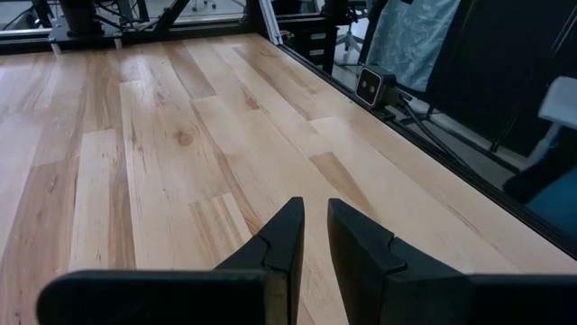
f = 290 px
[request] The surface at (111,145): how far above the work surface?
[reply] 0.0 inches
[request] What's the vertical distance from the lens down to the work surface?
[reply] 7.8 inches
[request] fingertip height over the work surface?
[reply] 4.6 inches
